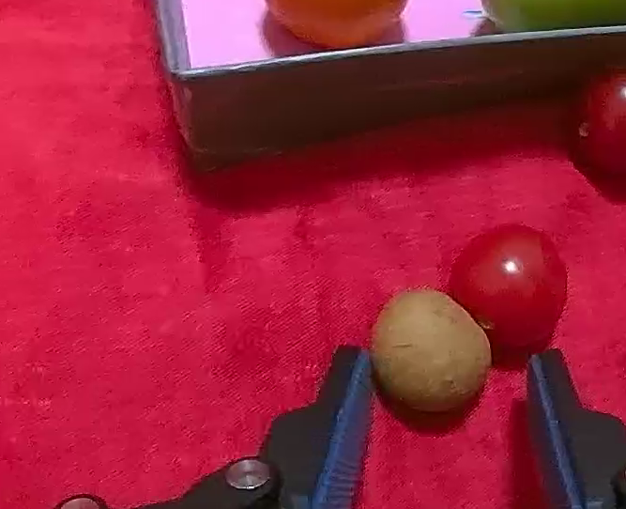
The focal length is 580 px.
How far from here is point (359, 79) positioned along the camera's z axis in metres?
0.127

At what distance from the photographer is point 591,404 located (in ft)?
0.429

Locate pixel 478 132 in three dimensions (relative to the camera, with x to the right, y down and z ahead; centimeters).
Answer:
(4.5, -3.4, 15.3)

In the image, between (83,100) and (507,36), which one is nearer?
(507,36)

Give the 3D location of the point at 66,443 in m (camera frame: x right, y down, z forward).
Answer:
(-0.059, 0.043, 0.121)

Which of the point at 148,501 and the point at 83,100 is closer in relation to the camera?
the point at 148,501

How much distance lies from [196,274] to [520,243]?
7.6 centimetres

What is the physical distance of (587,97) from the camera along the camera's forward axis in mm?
143

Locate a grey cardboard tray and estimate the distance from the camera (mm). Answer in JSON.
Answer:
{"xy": [466, 69], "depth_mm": 131}

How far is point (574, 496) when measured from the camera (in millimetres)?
74

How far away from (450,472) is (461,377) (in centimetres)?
2.5

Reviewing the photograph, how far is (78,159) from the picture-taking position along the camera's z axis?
142 mm

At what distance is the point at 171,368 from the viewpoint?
12.7cm

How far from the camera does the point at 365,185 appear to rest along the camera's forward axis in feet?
0.480

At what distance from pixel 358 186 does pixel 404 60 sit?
1.40 inches

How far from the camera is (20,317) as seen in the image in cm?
12.8

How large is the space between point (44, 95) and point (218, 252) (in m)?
0.073
